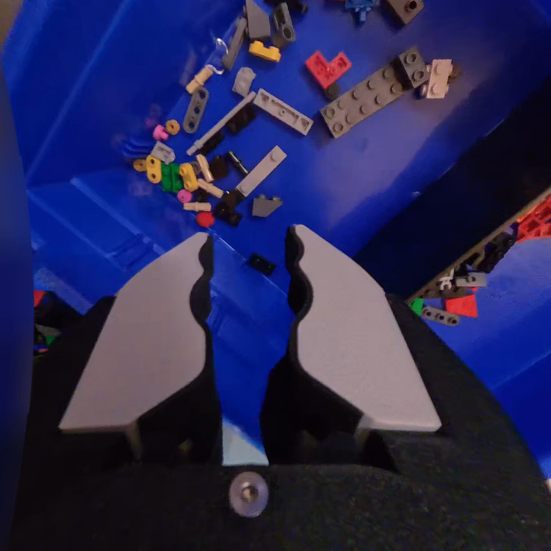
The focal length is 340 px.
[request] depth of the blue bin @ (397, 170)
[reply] 182 millimetres
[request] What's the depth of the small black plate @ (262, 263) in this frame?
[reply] 201 millimetres
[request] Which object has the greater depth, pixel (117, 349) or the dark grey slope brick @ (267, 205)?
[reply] the dark grey slope brick @ (267, 205)
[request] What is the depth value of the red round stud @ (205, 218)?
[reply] 189 millimetres
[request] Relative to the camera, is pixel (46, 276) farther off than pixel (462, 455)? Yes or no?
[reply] yes
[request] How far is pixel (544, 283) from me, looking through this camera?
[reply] 206 millimetres
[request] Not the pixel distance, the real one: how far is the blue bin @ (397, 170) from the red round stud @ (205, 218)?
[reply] 107 millimetres
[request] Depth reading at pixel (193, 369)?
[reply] 73 millimetres
